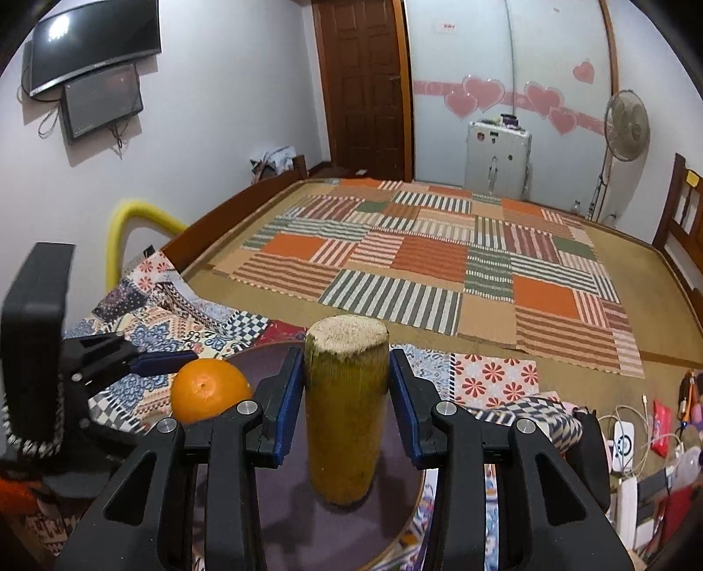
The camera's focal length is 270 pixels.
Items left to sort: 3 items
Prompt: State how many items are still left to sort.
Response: 3 items

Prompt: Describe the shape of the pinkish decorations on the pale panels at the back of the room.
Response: They are heart-shaped.

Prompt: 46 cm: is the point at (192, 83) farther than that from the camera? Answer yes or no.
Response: Yes.

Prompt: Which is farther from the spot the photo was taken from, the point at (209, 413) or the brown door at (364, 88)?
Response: The brown door at (364, 88).

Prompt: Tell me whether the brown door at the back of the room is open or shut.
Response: Shut

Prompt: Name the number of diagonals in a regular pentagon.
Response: Five diagonals

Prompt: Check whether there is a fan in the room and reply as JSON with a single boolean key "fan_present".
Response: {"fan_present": true}

